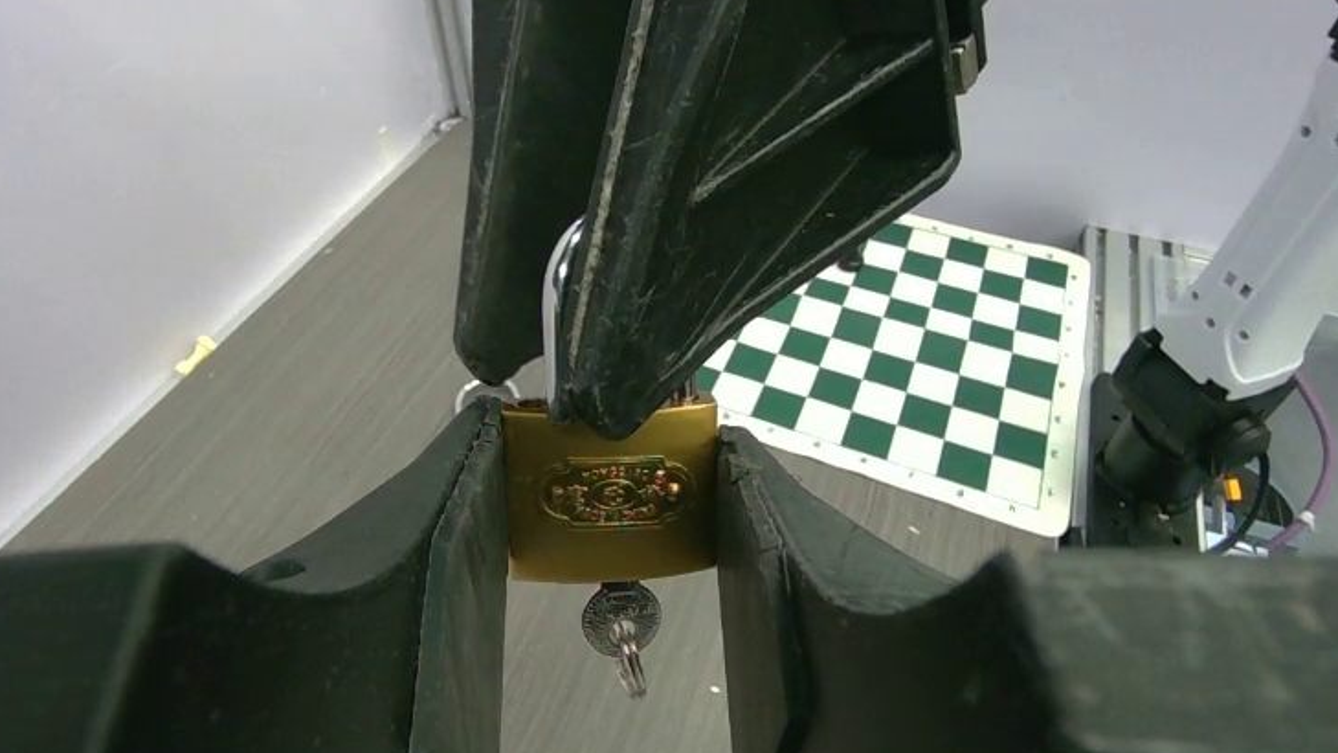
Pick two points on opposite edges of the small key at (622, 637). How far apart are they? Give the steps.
Real size ≈ 1.2 cm
Edges: (584, 630), (649, 643)
Size in the image = √((649 - 584)² + (643 - 630)²) = 66 px
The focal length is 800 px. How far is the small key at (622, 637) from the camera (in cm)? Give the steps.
Depth = focal length · real size / size in the image = 800 · 1.2 / 66 = 14.5 cm
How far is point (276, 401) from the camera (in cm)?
66.8
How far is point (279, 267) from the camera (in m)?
0.79
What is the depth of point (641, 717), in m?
0.49
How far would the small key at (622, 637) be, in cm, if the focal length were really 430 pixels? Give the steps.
Depth = focal length · real size / size in the image = 430 · 1.2 / 66 = 7.8 cm
